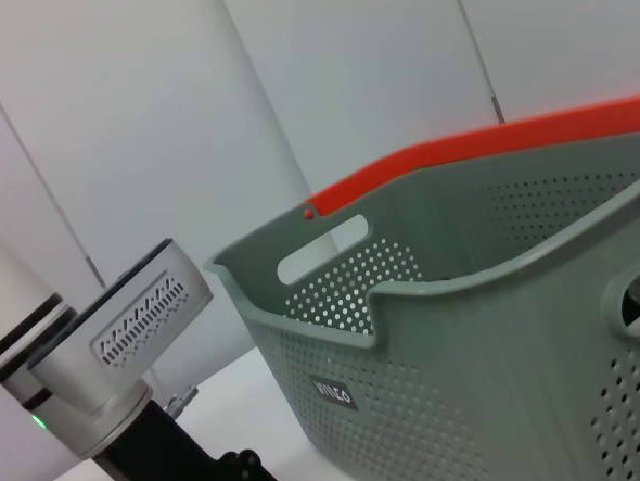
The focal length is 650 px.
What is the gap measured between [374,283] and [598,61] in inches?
11.36

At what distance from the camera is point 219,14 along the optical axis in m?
0.87

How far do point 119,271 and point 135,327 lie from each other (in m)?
0.49

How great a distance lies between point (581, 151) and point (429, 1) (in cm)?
18.4

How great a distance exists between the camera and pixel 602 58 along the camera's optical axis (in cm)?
46.1

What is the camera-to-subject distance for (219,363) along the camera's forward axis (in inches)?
35.66

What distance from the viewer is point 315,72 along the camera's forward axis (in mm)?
757

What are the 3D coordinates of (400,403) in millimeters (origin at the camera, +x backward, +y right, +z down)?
(-379, 47, 94)

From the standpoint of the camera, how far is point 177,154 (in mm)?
864

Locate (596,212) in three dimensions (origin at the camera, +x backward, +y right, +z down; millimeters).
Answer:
(-306, 128, -13)

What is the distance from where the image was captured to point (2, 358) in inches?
14.11

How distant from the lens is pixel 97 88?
2.678 feet

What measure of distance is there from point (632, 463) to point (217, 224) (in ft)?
2.11

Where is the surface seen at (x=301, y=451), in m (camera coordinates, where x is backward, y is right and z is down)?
(-0.582, -0.017, 0.186)

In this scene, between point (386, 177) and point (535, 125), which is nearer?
point (535, 125)

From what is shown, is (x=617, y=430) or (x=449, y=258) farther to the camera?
(x=449, y=258)

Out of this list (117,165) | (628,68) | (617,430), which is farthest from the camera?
(117,165)

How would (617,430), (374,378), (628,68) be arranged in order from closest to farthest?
(617,430) < (374,378) < (628,68)

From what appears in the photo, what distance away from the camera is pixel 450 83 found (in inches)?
23.27

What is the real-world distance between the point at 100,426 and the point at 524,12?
1.336ft

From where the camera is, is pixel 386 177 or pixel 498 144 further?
pixel 386 177

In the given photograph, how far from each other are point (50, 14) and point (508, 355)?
703 mm

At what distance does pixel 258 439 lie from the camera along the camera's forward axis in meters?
0.64
